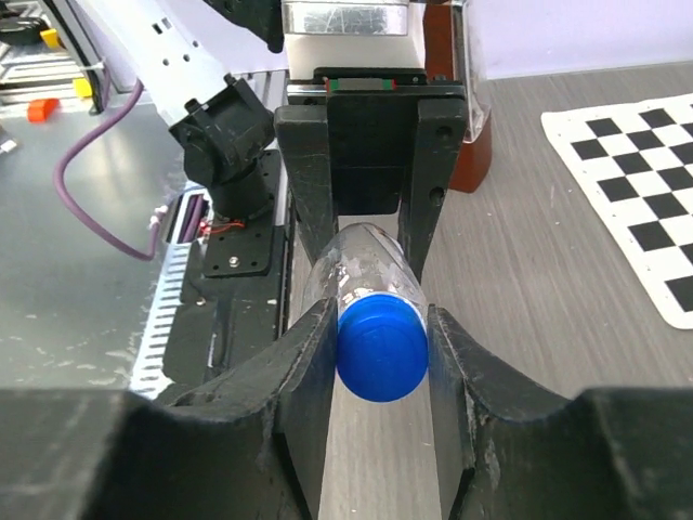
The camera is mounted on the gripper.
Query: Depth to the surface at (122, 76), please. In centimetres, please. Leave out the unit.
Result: 76.4
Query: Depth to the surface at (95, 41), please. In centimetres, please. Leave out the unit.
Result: 72.5
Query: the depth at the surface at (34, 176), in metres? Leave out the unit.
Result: 0.651
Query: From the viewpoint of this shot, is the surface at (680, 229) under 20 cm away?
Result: Nope
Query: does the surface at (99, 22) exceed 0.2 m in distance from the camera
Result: Yep
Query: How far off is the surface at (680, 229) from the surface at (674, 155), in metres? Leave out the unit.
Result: 0.125
